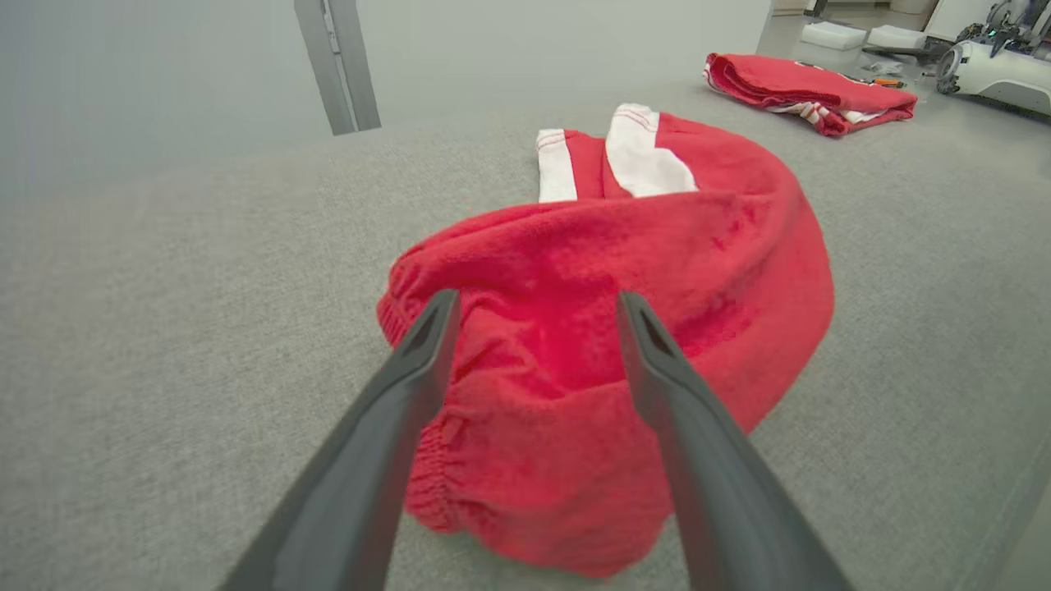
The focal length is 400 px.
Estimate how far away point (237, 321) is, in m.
0.18
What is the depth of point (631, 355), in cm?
9.3
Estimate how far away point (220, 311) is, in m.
0.19
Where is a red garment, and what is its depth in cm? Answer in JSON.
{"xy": [538, 470], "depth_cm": 10.2}
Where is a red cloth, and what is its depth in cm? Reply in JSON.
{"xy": [844, 103], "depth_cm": 36.9}
